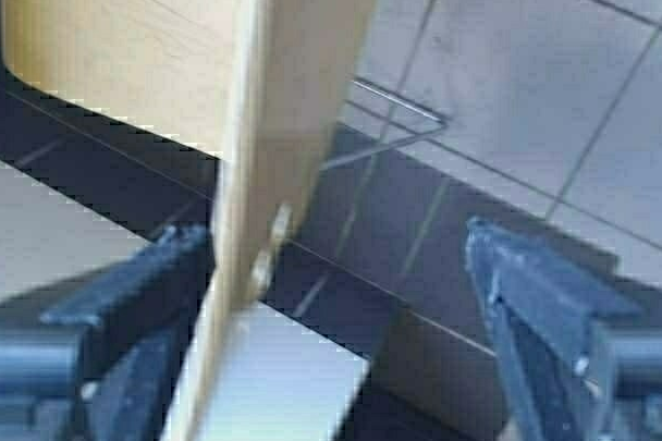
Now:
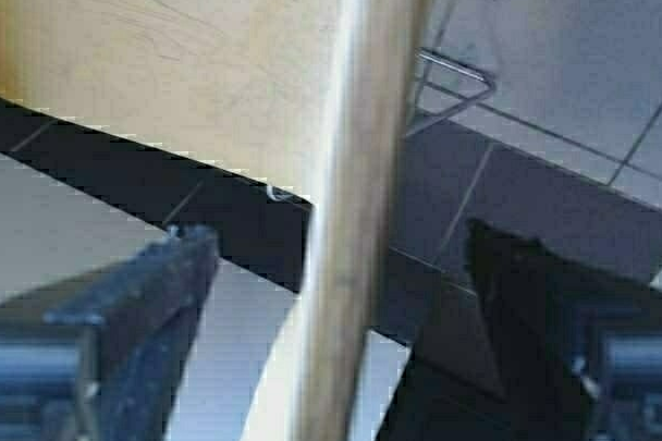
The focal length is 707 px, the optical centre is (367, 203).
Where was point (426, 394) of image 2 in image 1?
[381, 421]
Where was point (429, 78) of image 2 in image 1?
[393, 118]
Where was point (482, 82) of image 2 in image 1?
[437, 122]
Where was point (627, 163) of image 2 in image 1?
[561, 199]
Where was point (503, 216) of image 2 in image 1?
[455, 246]
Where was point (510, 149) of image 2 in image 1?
[459, 184]
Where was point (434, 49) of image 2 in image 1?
[399, 92]
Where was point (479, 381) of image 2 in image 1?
[432, 412]
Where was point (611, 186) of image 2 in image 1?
[548, 221]
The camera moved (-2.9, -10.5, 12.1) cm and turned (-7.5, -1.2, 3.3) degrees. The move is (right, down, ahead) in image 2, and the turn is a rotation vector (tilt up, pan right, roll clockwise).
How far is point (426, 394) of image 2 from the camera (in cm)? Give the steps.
Same point in image 1: (381, 421)
Lens distortion: small
Without the rotation = (381, 421) rotated by (7.5, 1.2, -3.3) degrees = (405, 322)
Shift in y = 322 - 394 = -72 px
Pixels from centre = 322 - 203 = 119 px
Depth = (focal length * move down - pixels from centre * move ahead) / shift = (707 * (-10.5) - 119 * 12.1) / (-72) = (-7423.5 - 1439.9) / (-72) = -8863.4 / (-72) = 123.1 cm
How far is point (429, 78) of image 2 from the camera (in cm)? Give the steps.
Same point in image 1: (393, 118)
Lens distortion: small
Without the rotation = (393, 118) rotated by (7.5, 1.2, -3.3) degrees = (401, 20)
Shift in y = 20 - 78 = -58 px
Pixels from centre = 20 - 203 = -183 px
Depth = (focal length * move down - pixels from centre * move ahead) / shift = (707 * (-10.5) - (-183) * 12.1) / (-58) = (-7423.5 - (-2214.3)) / (-58) = -5209.2 / (-58) = 89.8 cm
